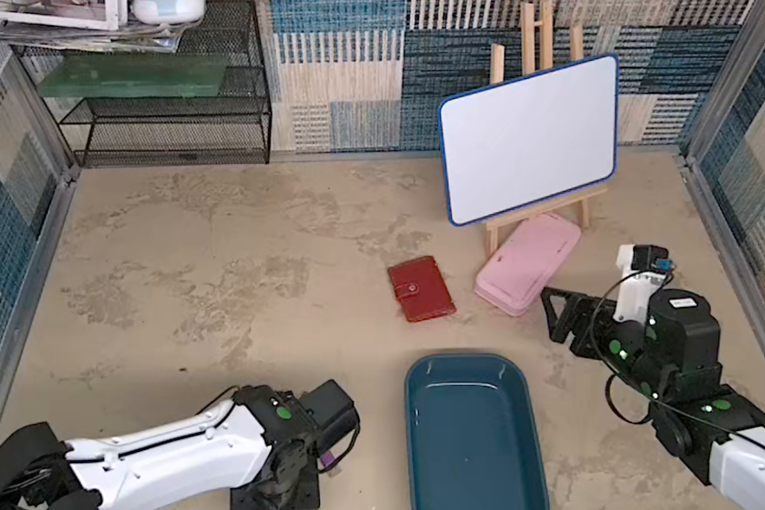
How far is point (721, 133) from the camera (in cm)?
119.0
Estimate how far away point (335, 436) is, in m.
0.707
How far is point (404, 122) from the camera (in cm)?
122.0
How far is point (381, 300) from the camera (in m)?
1.035
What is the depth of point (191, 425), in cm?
55.8
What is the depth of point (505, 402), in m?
0.911
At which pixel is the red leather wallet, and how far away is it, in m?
(424, 292), 1.031 m
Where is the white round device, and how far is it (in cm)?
(154, 3), 87.9 cm
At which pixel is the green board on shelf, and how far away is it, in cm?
(73, 75), 101.8 cm
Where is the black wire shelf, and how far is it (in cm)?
(230, 128), 121.6 cm
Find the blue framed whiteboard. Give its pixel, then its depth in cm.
(539, 138), 95.7 cm
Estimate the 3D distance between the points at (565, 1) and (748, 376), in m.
0.627
